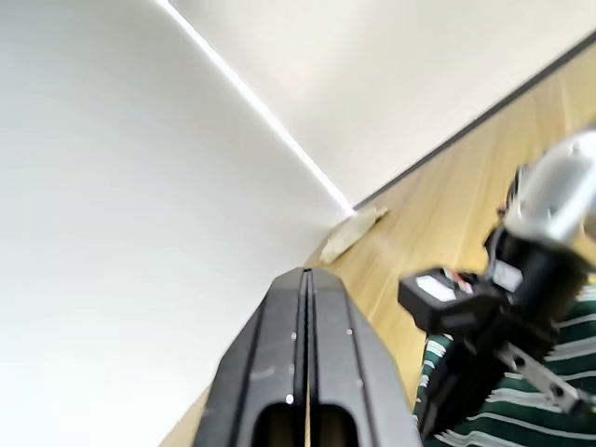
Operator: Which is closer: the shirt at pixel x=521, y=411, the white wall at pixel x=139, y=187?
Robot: the shirt
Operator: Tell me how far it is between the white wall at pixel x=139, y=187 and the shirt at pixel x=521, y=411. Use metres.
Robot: 0.782 m
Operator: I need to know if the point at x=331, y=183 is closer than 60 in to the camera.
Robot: yep
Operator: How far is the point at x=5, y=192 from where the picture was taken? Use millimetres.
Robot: 538 mm
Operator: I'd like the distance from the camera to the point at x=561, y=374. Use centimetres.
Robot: 21.1 cm
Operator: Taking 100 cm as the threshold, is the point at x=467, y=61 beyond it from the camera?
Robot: nope
